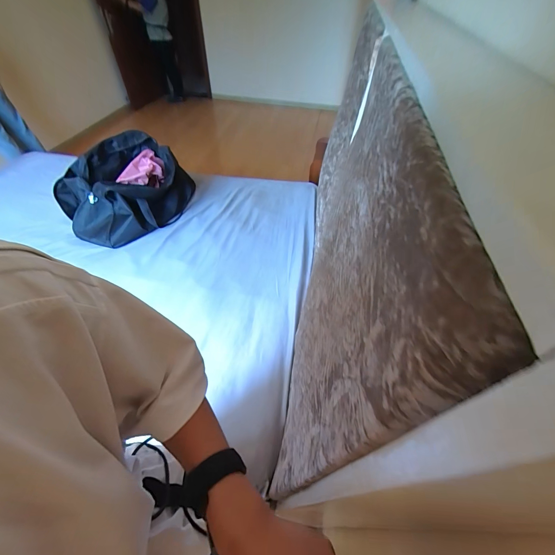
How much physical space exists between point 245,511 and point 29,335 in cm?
23.7

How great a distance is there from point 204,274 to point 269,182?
0.72m

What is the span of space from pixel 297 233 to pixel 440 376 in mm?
1228

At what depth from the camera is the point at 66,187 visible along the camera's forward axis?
1.31 metres

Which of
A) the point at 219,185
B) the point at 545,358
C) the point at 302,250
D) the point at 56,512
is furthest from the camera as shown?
the point at 219,185

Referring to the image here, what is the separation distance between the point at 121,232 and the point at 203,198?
0.43 m

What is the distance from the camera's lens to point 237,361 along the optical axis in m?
0.90

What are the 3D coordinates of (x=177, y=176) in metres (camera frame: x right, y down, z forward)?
(-0.516, -0.518, 1.434)

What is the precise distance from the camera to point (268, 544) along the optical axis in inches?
9.59

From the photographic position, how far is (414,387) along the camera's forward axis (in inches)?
5.47

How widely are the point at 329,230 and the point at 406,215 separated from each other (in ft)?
1.25

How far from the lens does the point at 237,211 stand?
1.41m

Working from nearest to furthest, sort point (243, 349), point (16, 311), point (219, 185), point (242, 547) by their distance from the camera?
point (16, 311) < point (242, 547) < point (243, 349) < point (219, 185)

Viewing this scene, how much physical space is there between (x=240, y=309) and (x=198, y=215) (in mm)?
618

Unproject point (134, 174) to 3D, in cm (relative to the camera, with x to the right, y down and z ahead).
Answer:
(-72.7, -52.4, 141.7)

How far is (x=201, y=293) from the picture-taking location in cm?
109.5

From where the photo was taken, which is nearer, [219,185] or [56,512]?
[56,512]

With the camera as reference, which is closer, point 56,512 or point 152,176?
point 56,512

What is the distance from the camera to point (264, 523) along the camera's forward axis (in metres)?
0.26

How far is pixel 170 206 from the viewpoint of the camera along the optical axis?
136.8 centimetres

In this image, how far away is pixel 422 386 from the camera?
0.442 ft

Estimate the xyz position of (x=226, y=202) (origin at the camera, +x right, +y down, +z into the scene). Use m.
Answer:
(-0.268, -0.394, 1.458)

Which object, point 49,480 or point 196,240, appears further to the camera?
point 196,240
